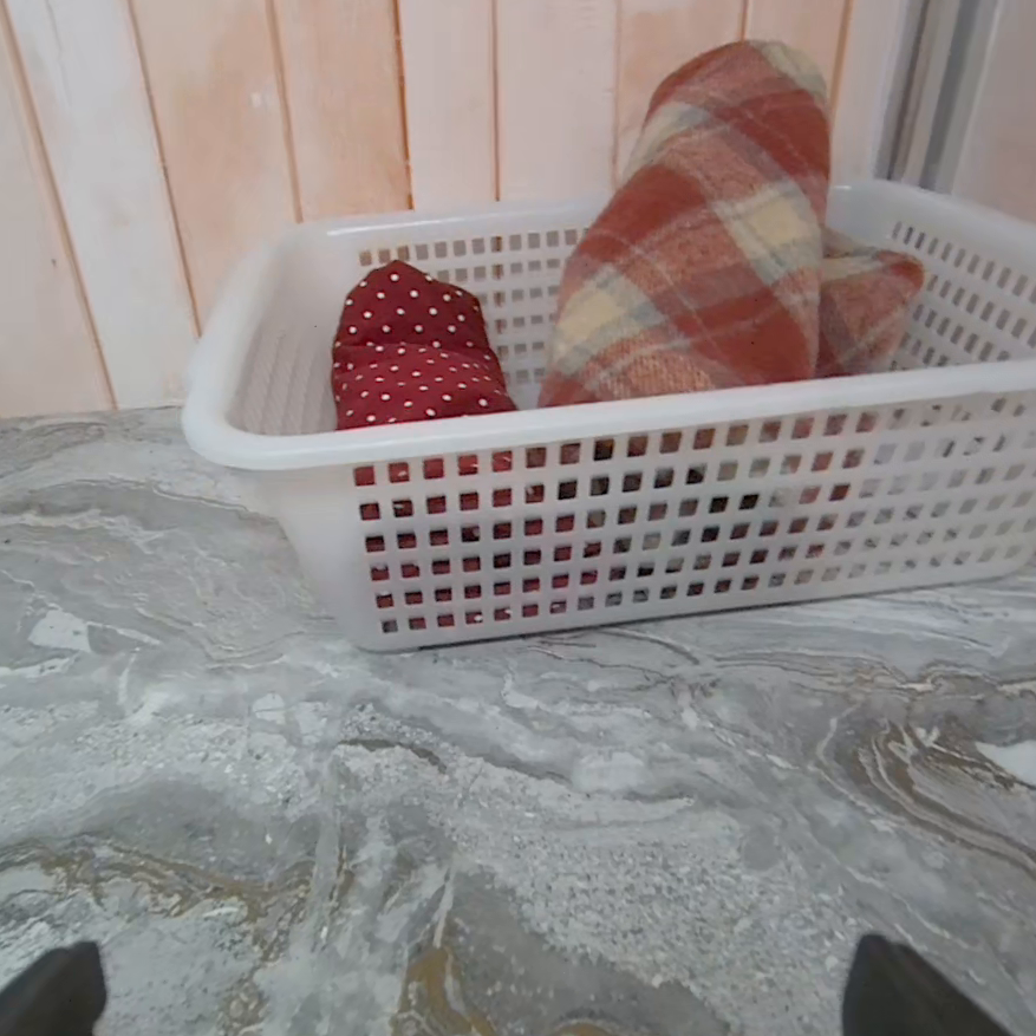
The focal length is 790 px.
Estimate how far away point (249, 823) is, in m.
0.256
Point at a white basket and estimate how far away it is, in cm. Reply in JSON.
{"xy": [730, 529], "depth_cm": 28.2}
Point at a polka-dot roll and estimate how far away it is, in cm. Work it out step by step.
Location: (410, 358)
Endpoints: (331, 350), (487, 332)
Apparent span = sqrt((487 - 331)^2 + (350 - 332)^2) = 157 px
Actual span ≈ 8.6 cm
Depth = focal length * actual span / apparent span = 790 * 8.6 / 157 = 43.3 cm
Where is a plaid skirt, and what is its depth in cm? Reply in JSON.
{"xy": [709, 259], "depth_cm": 30.5}
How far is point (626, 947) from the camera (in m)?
0.216
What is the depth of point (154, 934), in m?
0.227
